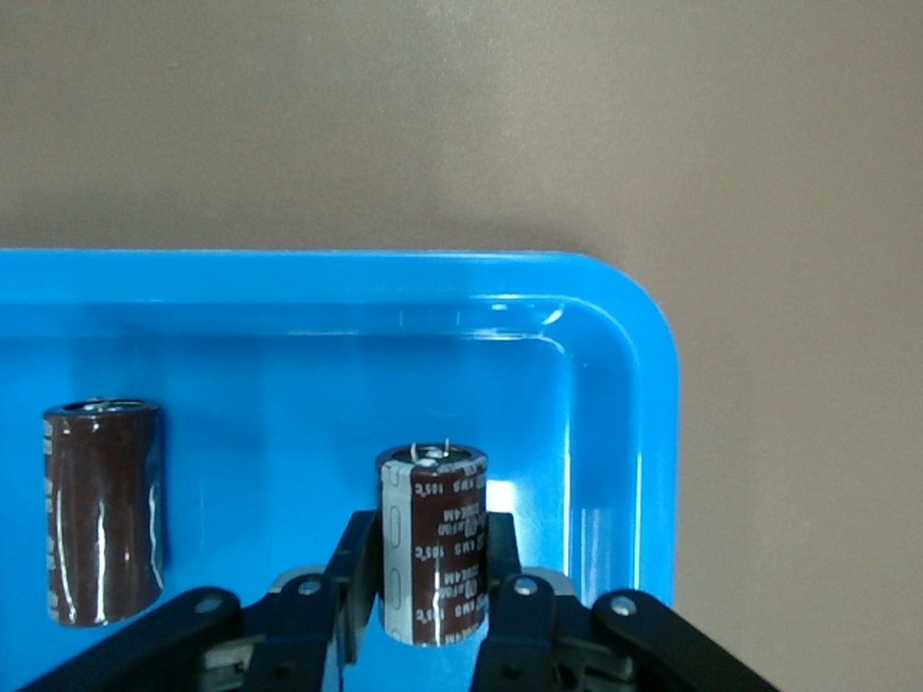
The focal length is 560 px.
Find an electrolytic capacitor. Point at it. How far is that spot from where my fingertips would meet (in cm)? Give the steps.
Where the fingertips would meet: at (431, 563), depth: about 16.4 cm
Electrolytic capacitor: at (431, 545), depth: about 13.6 cm
Forward = object depth - fingertip depth = 13.6 - 16.4 = -2.8 cm
Right of the fingertips: about 0.2 cm
Down from the fingertips: about -1.5 cm
Distance = sqrt(forward^2 + right^2 + down^2) = sqrt((-2.8)^2 + 0.2^2 + (-1.5)^2) = 3.2 cm
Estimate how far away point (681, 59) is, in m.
0.186
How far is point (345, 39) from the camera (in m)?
0.179
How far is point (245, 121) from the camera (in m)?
0.179
